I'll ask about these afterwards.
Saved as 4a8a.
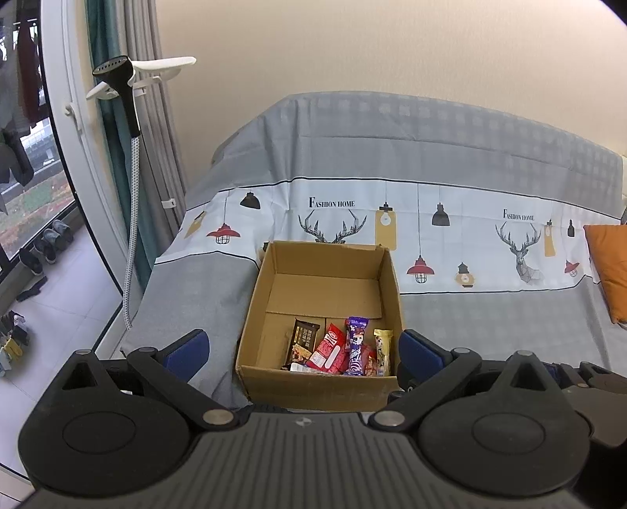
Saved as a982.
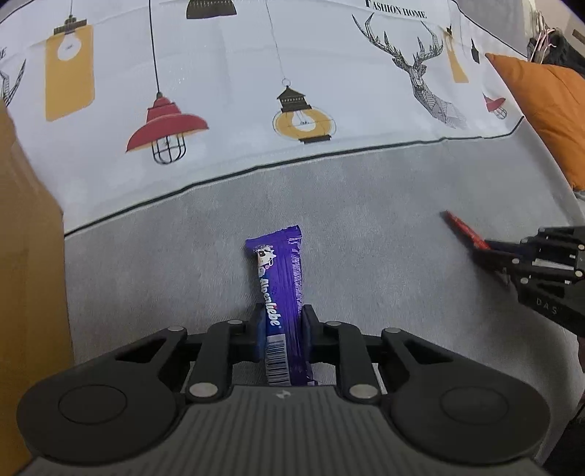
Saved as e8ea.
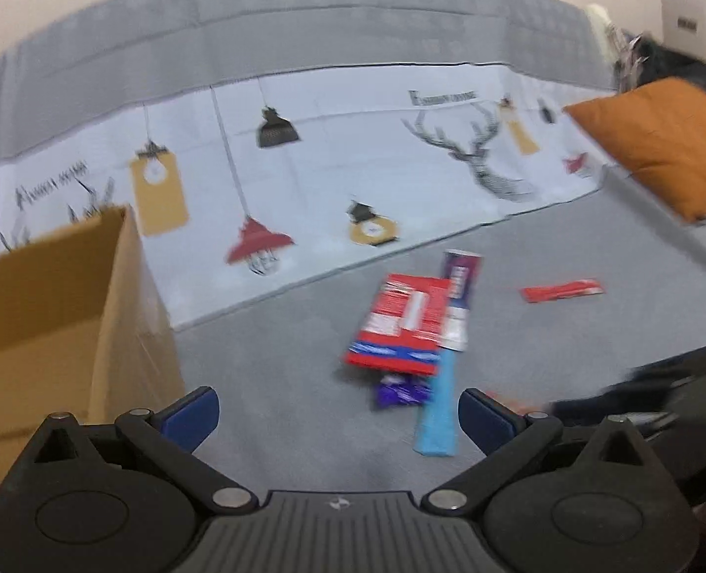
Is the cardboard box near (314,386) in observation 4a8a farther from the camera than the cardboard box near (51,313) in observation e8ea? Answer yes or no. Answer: yes
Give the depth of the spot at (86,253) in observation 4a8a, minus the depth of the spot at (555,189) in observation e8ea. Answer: 120.2 cm
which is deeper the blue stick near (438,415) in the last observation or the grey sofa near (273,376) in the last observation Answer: the grey sofa
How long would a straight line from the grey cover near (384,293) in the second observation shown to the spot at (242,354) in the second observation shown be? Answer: 12.1 cm
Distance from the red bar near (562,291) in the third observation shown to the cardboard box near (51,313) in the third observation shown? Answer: 52.6 cm
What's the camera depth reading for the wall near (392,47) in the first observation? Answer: 72.3 cm
